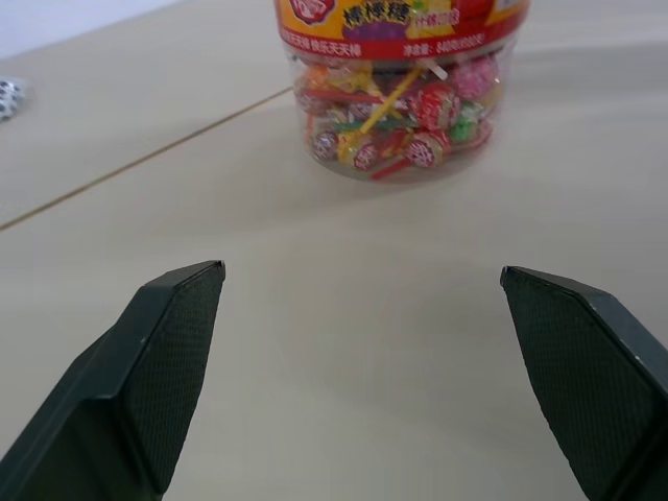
How wide does the lollipop at <436, 104> measure? -> roughly 2.3 centimetres
I want to know how far the lollipop at <436, 104> is from the camera. -> roughly 21.8 centimetres
